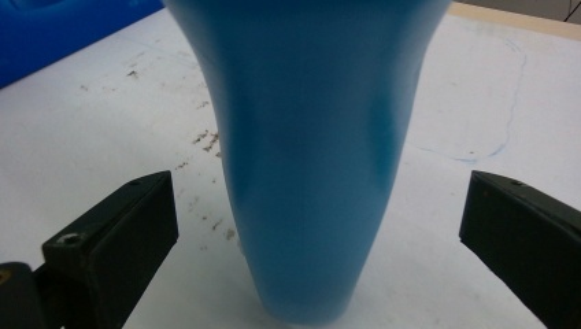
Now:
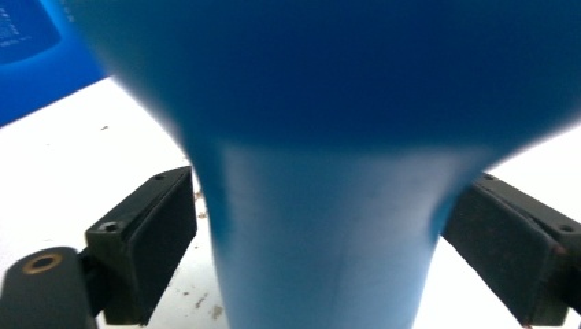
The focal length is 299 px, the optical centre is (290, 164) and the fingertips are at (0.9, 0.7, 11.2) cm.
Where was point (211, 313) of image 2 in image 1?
[225, 235]
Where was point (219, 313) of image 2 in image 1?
[232, 235]
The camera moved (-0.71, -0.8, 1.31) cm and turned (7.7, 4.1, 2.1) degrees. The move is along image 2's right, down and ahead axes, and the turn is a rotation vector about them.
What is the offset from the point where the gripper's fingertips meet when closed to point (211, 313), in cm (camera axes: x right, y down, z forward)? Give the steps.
In image 1: (225, 235)
Lens distortion: small
Without the rotation = (225, 235) rotated by (-7.7, -4.1, -2.1) degrees = (202, 284)
Parallax in y = 284 - 313 = -29 px
Pixels from centre = 284 - 164 = 120 px
Depth = (focal length * move down - pixels from centre * move ahead) / parallax = (299 * (-0.8) - 120 * 1.31) / (-29) = (-239.2 - 157.2) / (-29) = -396.4 / (-29) = 13.7 cm
Right of the camera = (x - centre x) * depth / focal length = (211 - 290) * 13.7 / 299 = -3.6 cm
Down from the camera = (y - centre y) * depth / focal length = (313 - 164) * 13.7 / 299 = 6.8 cm
Offset = (right, down, depth) - fingertips = (-3.6, 6.8, 13.7) - (0.9, 0.7, 11.2) = (-4.5, 6.1, 2.5) cm
Between the fingers? no
